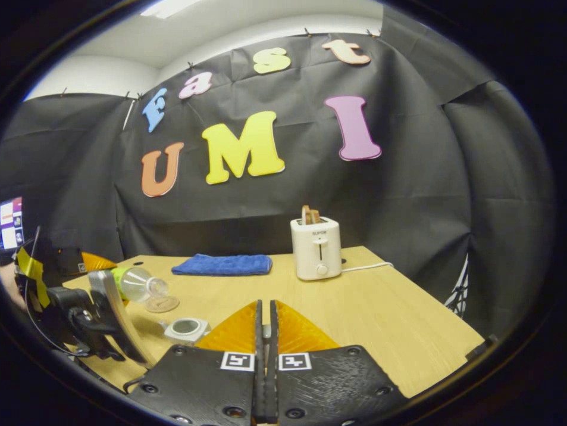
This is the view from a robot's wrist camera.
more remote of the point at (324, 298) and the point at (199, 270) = The point at (199, 270).
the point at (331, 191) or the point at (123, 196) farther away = The point at (123, 196).
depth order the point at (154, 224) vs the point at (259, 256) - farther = The point at (154, 224).
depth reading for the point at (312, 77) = 63.6 cm.
